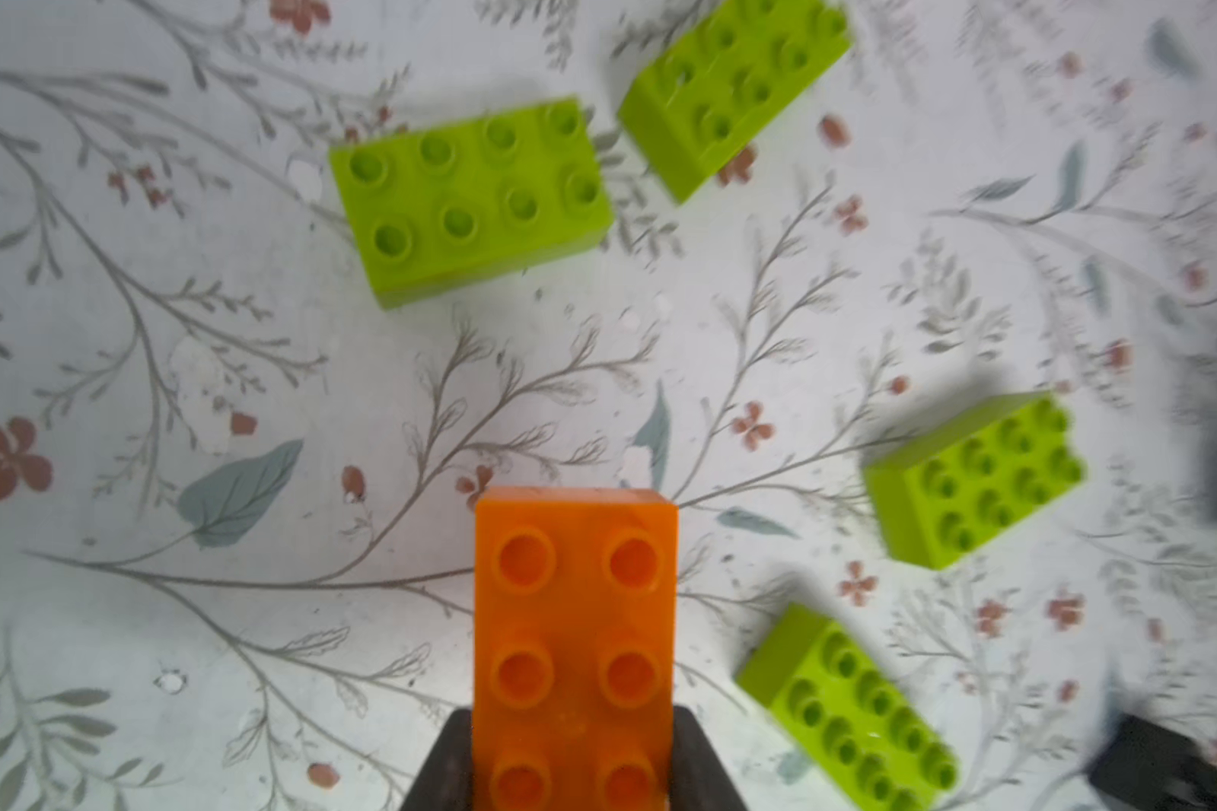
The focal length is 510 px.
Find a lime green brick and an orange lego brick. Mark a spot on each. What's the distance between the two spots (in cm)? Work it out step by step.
Lime green brick: pixel (472, 200), depth ≈ 12.0 cm
Orange lego brick: pixel (574, 549), depth ≈ 7.2 cm
Difference across the image ≈ 7.2 cm
Depth difference = 12.0 - 7.2 = 4.8 cm
Straight-line distance = √(difference across the image² + depth difference²) = √(7.2² + 4.8²) = 8.7 cm
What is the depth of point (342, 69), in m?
0.13
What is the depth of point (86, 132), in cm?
12.0
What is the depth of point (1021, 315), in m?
0.18
